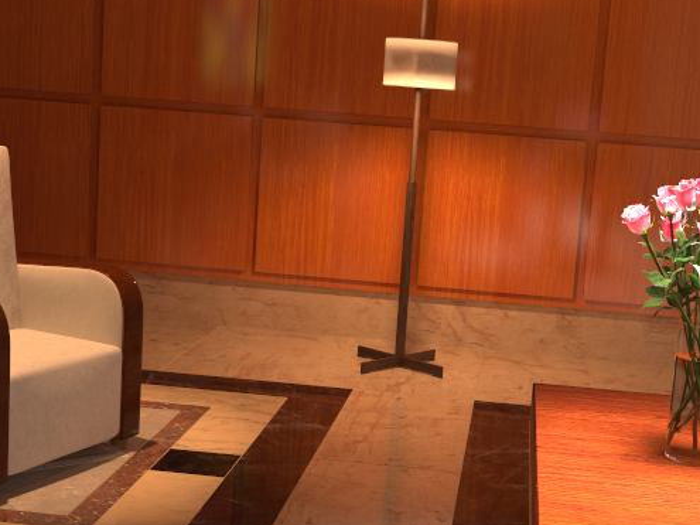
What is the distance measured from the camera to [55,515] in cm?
353

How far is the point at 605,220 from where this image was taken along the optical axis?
589 centimetres

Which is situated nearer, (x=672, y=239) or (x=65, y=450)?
(x=672, y=239)

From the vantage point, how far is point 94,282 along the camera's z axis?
4093 millimetres

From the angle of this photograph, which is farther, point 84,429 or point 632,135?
point 632,135

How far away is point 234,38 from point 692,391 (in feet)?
13.0

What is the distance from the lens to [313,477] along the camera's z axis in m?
3.99

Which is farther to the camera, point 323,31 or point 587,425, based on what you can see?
point 323,31

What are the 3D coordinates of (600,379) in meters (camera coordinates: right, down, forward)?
(1.13, 0.53, 5.59)

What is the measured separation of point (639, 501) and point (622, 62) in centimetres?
384

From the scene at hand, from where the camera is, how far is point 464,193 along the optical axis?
19.6 ft

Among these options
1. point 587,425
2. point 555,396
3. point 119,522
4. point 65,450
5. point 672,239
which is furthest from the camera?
point 65,450

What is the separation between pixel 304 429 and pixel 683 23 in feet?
8.81

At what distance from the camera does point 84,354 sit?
3.94m

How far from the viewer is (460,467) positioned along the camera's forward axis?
13.7ft

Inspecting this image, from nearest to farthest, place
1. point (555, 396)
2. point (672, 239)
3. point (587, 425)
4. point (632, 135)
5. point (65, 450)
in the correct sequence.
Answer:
point (672, 239) < point (587, 425) < point (555, 396) < point (65, 450) < point (632, 135)

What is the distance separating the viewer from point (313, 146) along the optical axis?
6038 mm

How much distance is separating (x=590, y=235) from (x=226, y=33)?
198cm

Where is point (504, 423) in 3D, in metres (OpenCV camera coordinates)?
(0.59, 0.62, 4.76)

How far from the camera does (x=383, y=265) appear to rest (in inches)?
239

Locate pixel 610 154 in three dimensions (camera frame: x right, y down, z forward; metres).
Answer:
(1.22, -0.50, 5.84)

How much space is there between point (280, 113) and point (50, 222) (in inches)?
50.4

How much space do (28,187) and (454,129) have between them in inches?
83.5
